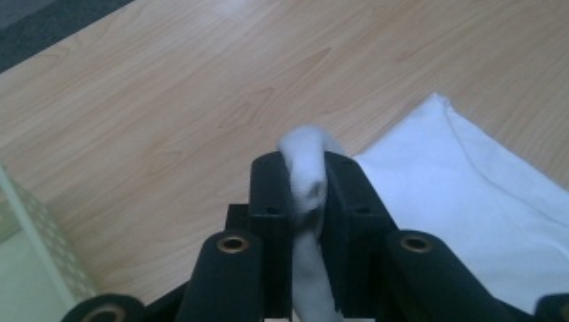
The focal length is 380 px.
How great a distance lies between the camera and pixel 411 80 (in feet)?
1.142

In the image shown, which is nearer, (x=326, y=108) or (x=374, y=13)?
(x=326, y=108)

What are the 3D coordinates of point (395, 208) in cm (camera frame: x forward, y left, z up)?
(29.0, -8.2, -3.5)

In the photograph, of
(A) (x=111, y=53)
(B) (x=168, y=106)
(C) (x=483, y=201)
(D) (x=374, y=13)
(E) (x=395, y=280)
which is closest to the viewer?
(E) (x=395, y=280)

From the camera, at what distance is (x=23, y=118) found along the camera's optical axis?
32.4cm

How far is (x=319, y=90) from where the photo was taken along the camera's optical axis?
1.120 ft

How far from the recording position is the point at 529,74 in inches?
13.85

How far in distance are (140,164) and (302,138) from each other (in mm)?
221

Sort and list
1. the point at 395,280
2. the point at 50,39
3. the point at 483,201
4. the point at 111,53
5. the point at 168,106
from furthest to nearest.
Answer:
the point at 50,39 > the point at 111,53 > the point at 168,106 > the point at 483,201 > the point at 395,280

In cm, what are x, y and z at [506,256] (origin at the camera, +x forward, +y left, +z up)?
(27.5, -15.5, -6.7)

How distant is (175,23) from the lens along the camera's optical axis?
380 millimetres

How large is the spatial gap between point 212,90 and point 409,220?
19.7cm

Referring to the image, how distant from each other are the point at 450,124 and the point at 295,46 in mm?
155

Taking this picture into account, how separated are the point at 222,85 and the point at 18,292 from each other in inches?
8.86

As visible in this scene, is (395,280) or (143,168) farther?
(143,168)

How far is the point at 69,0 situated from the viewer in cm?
125.9

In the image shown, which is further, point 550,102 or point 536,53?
point 536,53

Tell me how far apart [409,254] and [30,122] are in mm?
356

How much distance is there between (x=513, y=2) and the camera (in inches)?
15.60

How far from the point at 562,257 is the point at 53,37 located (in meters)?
1.380

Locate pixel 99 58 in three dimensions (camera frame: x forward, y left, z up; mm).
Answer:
(357, 178, 98)

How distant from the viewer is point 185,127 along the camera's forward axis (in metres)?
0.321

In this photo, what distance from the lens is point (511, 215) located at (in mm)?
289
